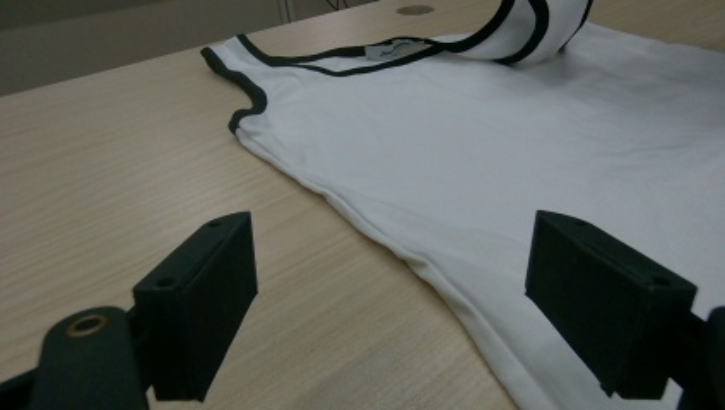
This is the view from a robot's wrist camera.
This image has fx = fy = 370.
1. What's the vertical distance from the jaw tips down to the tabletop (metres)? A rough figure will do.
about 0.04 m
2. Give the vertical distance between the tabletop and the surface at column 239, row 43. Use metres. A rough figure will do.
about 0.02 m
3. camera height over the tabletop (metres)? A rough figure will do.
about 0.12 m
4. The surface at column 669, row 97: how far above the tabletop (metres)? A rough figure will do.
about 0.00 m
